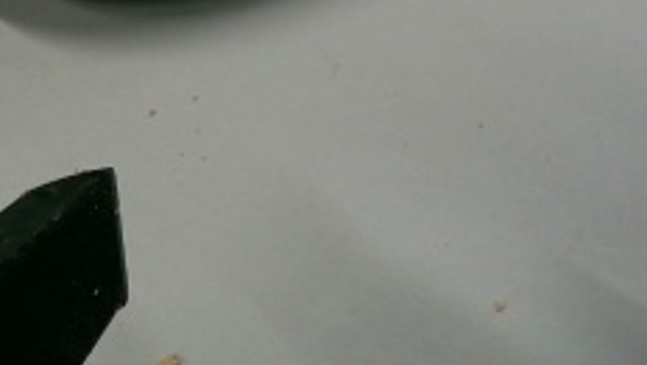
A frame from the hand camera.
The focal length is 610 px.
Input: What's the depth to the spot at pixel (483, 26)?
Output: 16.6 centimeters, roughly.
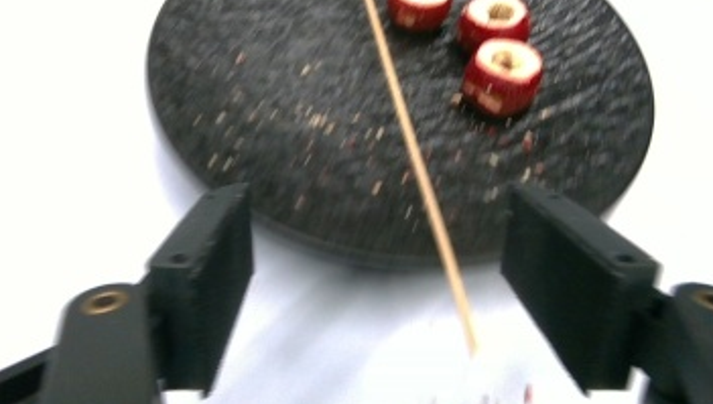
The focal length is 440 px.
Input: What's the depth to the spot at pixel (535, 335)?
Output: 15.3 centimeters, roughly.
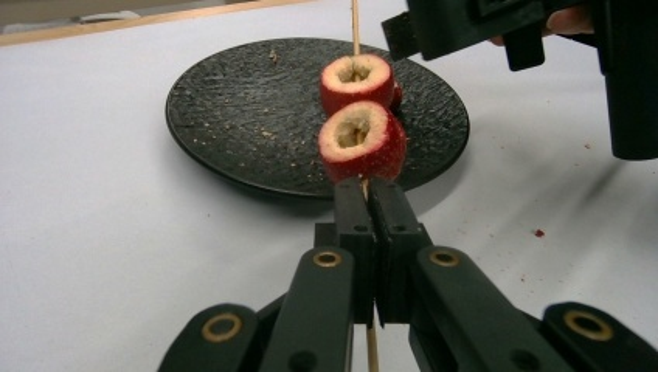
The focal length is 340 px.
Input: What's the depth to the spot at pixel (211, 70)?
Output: 26.0 centimeters, roughly.
